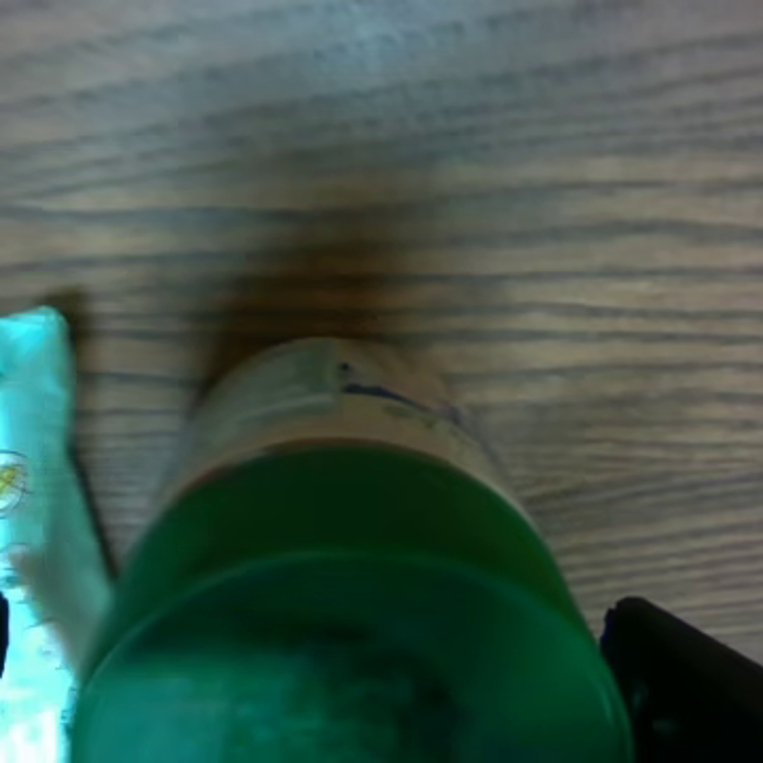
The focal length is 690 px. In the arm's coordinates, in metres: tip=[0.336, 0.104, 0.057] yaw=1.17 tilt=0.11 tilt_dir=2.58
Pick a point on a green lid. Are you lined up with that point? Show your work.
Green lid: at (344, 624)
Where the gripper would land: (303, 445)
Offset right in the image ≈ 0.004 m
Offset up in the image ≈ 0.019 m (measured in the arm's xy plane; from this camera angle, the point appears below the landing spot)
Image right, in the arm's axes = (cos(yaw), sin(yaw)) = (cos(1.17), sin(1.17)) = (0.390, 0.921)
Image up, in the arm's axes = (-sin(yaw), cos(yaw)) = (-0.921, 0.390)
Move = offset right × image right + offset up × image up = 0.004 × (0.390, 0.921) + 0.019 × (-0.921, 0.390) = (-0.016, 0.011) m
Goal = tip + move = (0.336, 0.104) + (-0.016, 0.011) = (0.320, 0.115) m
Length of the move = √((-0.016)² + 0.011²) = 0.019 m
Lined up (within 0.02 m)? 0.019 < 0.02, so yes
